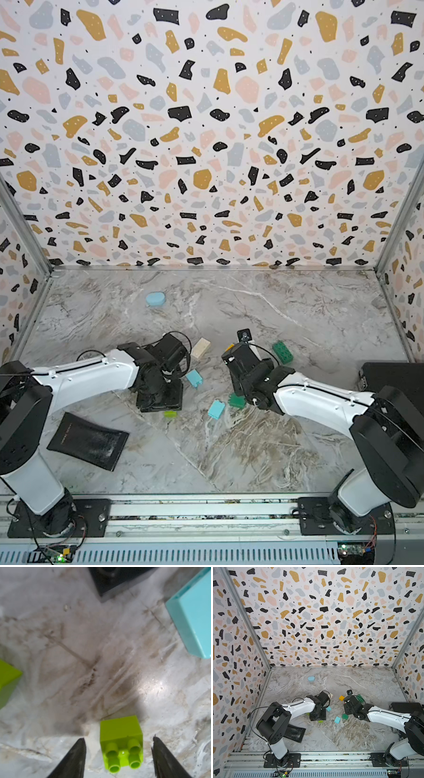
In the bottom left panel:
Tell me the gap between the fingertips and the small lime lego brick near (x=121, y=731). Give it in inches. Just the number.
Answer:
0.5
